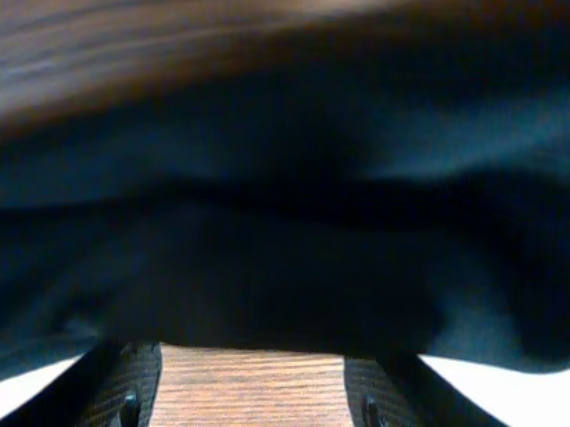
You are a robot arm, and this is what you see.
Tell me how far the end effector's fingertips are from the dark fabric near (425,198). -> approximately 4.6 cm
